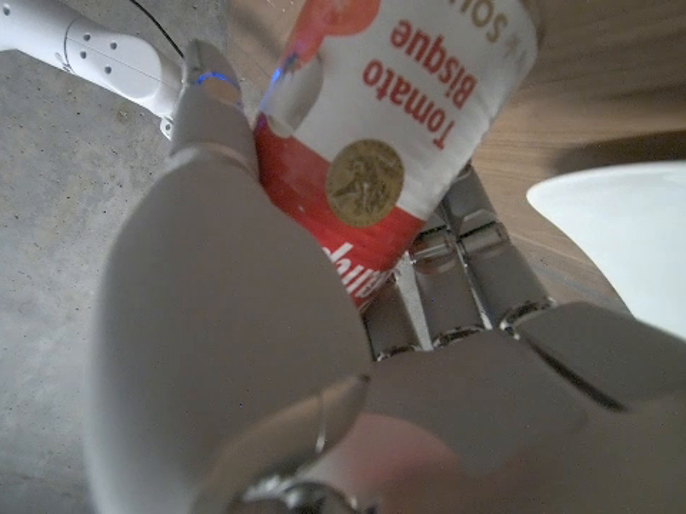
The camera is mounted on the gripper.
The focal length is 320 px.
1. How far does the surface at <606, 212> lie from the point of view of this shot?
~7.5 in
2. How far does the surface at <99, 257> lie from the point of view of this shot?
~33.0 in
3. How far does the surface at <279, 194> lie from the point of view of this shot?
~3.4 in
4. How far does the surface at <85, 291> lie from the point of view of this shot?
~33.5 in
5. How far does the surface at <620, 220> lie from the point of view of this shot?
~7.4 in
